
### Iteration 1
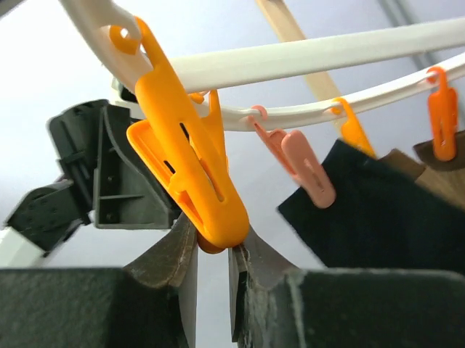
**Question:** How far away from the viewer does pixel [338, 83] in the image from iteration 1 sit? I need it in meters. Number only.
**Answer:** 0.656


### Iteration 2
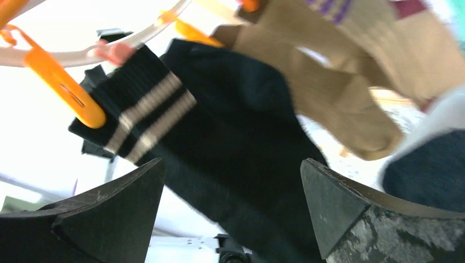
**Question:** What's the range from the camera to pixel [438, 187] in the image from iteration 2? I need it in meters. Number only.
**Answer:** 0.241

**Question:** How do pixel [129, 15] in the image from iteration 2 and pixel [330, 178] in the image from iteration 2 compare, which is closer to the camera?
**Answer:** pixel [330, 178] in the image from iteration 2

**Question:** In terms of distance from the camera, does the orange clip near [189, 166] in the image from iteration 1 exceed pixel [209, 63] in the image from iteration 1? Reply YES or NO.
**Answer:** NO

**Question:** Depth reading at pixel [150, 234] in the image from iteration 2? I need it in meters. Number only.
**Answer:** 0.122

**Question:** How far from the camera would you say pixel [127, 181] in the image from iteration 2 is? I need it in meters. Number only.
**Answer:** 0.102

